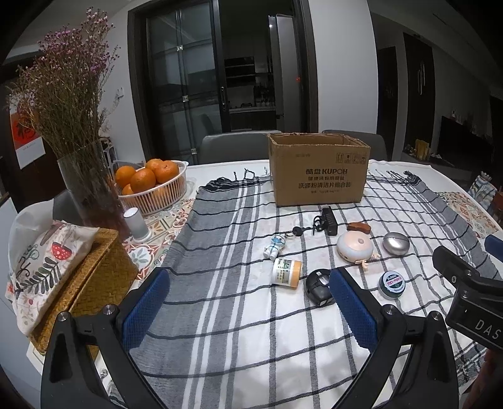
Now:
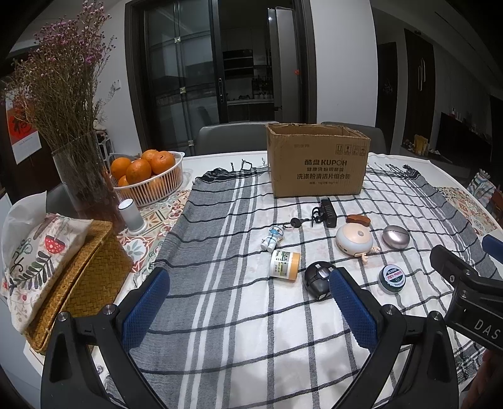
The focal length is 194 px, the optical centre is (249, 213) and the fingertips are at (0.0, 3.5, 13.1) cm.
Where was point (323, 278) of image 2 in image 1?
[324, 285]
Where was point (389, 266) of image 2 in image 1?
[389, 272]
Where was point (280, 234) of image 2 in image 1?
[282, 243]
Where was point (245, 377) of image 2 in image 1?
[248, 380]
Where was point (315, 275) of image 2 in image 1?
[316, 282]
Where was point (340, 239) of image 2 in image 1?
[341, 247]
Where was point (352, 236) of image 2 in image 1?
[353, 244]
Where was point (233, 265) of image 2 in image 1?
[236, 272]
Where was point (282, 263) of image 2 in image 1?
[284, 270]
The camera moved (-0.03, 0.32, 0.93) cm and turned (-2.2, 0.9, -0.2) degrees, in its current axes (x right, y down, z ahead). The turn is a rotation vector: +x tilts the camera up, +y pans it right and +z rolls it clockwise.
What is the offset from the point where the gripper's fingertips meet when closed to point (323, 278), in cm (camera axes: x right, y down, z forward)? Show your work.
Same point in image 1: (324, 285)
Lens distortion: too large to triangulate
Depth ~ 23.9 cm
Right of the camera ~ 10.1 cm
Down from the camera ~ 8.8 cm
From the fingertips = (right, down, depth) - fingertips = (10.1, 8.8, 23.9) - (0.0, 3.5, 13.1) = (10.1, 5.3, 10.8) cm
Between the fingers? no
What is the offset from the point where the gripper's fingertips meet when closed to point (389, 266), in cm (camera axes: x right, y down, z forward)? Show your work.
Same point in image 1: (389, 272)
Lens distortion: too large to triangulate
Depth ~ 24.2 cm
Right of the camera ~ 22.5 cm
Down from the camera ~ 8.4 cm
From the fingertips = (right, down, depth) - fingertips = (22.5, 8.4, 24.2) - (0.0, 3.5, 13.1) = (22.5, 4.9, 11.1) cm
Between the fingers? no
